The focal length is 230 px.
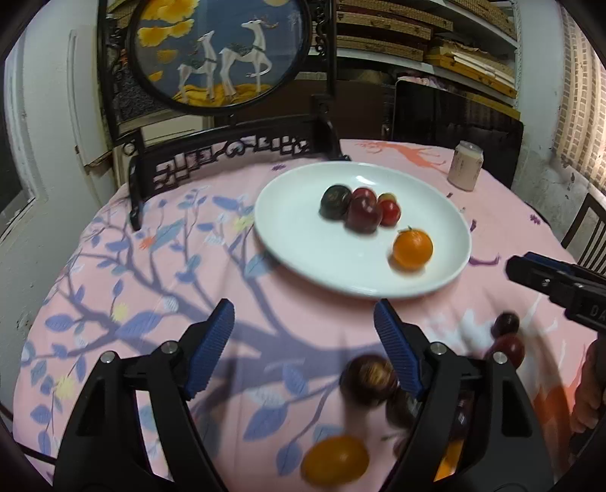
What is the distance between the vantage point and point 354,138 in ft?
3.509

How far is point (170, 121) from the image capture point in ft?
2.989

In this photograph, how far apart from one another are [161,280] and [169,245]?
5.7 centimetres

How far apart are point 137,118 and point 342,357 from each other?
4.518 ft

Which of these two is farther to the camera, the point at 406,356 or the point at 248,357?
the point at 248,357

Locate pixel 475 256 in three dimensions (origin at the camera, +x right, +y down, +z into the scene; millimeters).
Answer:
(222, 21, 239)

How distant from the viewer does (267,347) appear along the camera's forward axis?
0.541 feet

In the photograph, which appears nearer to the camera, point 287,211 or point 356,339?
point 356,339

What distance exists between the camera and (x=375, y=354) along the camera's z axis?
0.161 meters

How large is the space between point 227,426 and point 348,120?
1178mm

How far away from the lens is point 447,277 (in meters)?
0.173

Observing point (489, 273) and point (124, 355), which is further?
point (489, 273)

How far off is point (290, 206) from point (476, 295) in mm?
248

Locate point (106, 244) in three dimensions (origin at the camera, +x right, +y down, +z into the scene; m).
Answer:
(-0.289, 0.007, 0.253)

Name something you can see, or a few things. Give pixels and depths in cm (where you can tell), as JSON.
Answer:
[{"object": "blackish fruit", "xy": [335, 202], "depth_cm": 26.8}, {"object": "loose orange fruit", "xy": [335, 465]}, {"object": "dark plum", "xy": [369, 379], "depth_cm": 12.9}]

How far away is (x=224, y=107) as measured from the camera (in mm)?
314

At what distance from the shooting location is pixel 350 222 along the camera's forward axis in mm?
261

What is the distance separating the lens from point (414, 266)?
7.88 inches
